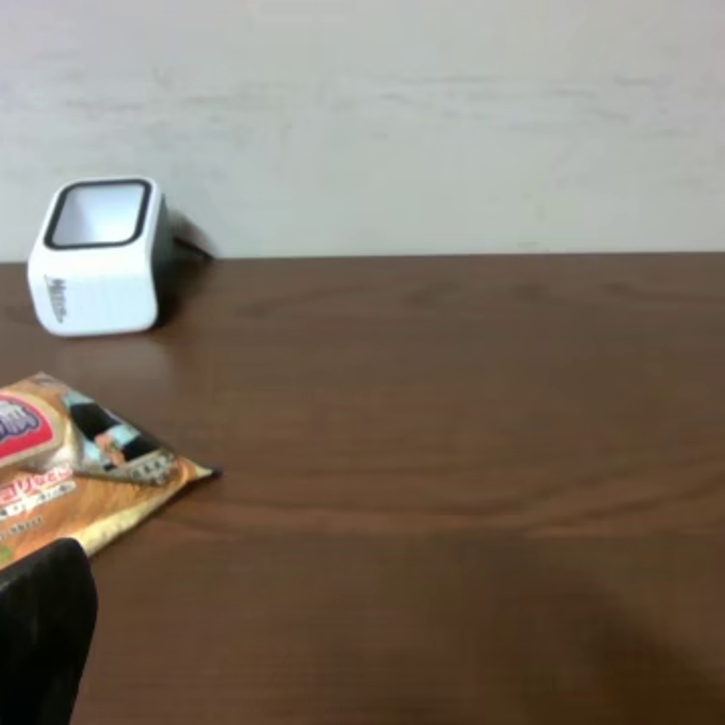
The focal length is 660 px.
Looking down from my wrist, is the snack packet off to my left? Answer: Yes.
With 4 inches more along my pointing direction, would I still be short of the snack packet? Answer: Yes.
